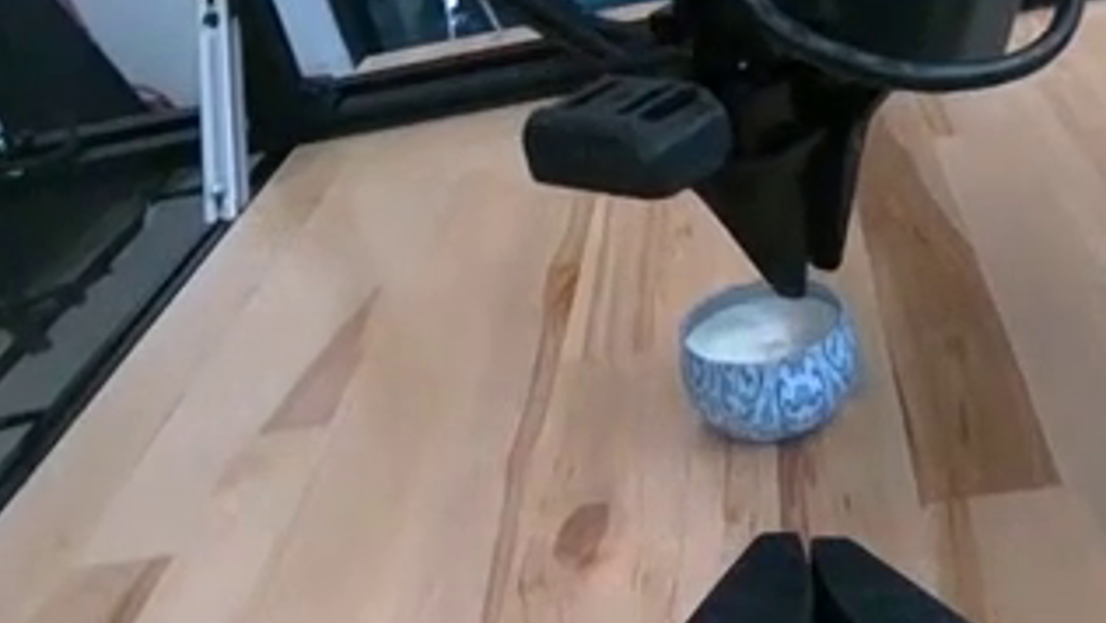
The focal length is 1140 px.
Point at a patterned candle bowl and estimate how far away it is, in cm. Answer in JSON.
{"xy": [768, 348], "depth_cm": 39.3}
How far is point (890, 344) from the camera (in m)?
0.433
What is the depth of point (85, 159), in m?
0.780
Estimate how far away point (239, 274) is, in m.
0.611
